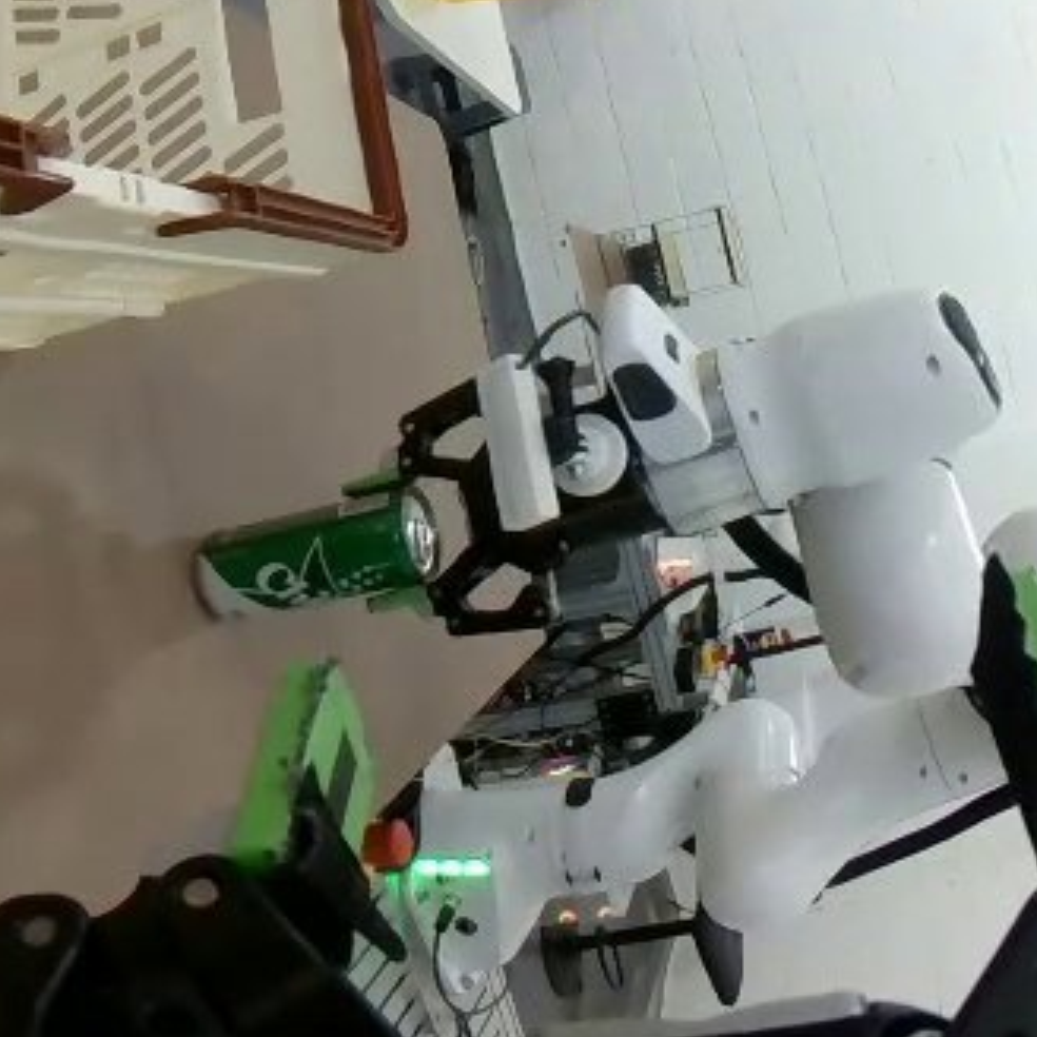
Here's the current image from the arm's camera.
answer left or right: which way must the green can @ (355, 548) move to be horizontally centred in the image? right
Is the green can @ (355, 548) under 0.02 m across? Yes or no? no
